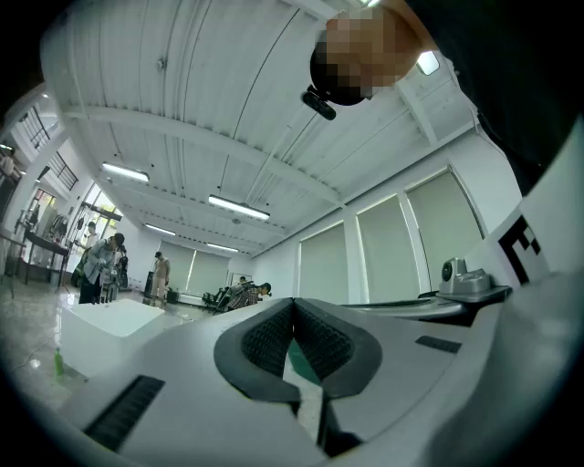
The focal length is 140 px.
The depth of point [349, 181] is 2.16 meters.
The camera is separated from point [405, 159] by 1.50 meters.
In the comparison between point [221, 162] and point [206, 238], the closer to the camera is point [221, 162].
